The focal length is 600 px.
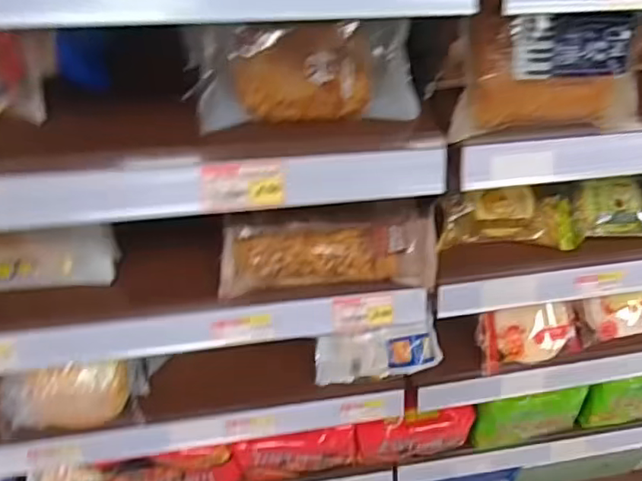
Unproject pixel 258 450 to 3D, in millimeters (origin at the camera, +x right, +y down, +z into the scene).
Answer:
(-96, 334, 955)

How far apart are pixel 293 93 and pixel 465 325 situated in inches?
18.92

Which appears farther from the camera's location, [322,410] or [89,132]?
[322,410]

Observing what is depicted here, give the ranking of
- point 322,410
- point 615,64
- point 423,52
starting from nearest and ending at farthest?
point 615,64, point 423,52, point 322,410

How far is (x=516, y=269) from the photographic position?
0.703 metres

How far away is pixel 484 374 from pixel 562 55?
49.3cm

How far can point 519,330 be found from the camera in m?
0.832

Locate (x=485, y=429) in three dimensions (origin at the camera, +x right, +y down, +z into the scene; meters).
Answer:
(0.278, 0.319, 0.976)

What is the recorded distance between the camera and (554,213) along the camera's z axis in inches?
28.02

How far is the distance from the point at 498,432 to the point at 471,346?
241mm

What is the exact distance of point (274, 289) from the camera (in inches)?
26.92

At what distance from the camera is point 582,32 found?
49.4 cm

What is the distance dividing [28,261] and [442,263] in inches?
17.95

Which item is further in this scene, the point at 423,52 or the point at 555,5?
the point at 423,52

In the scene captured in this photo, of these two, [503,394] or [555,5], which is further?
[503,394]

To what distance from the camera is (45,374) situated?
767 millimetres

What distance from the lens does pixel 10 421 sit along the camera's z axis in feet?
2.556

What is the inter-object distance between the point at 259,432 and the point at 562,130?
0.547 metres

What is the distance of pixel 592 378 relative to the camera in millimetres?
881

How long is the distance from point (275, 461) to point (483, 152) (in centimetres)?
64.3

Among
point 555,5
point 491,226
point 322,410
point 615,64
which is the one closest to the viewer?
point 555,5

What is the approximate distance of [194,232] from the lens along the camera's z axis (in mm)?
763

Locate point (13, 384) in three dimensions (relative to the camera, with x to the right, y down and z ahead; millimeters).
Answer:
(-373, 177, 774)
